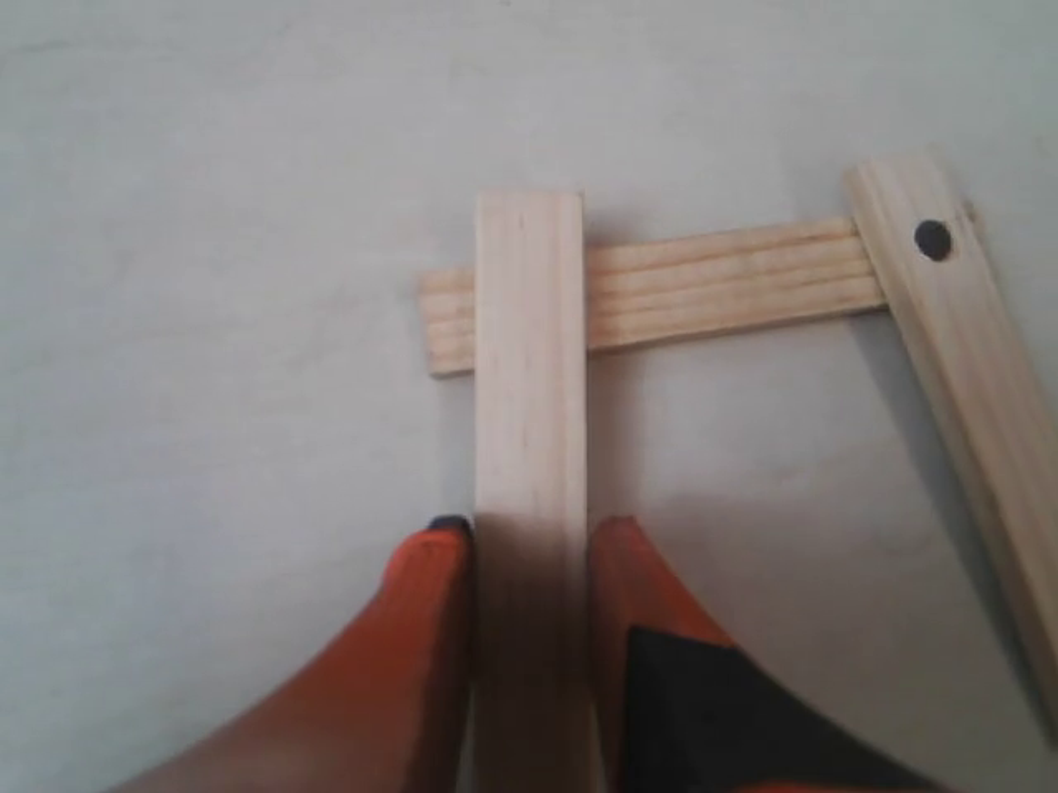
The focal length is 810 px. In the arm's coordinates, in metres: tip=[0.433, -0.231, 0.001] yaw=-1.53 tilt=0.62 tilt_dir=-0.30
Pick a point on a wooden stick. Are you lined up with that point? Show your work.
Wooden stick: at (529, 380)
Where the gripper would land if lowered straight down: (518, 572)
Gap right in the image ≈ -0.002 m
Gap up in the image ≈ 0.028 m
Image right, in the arm's axes = (cos(yaw), sin(yaw)) = (cos(-1.53), sin(-1.53)) = (0.041, -0.999)
Image up, in the arm's axes = (-sin(yaw), cos(yaw)) = (0.999, 0.041)
Move = gap right · image right + gap up · image up = -0.002 · (0.041, -0.999) + 0.028 · (0.999, 0.041) = (0.028, 0.003) m
Target = tip + move = (0.433, -0.231) + (0.028, 0.003) = (0.461, -0.228) m
Distance to move = √(0.028² + 0.003²) = 0.028 m
Lined up (within 0.02 m)? 0.028 ≥ 0.02, so no
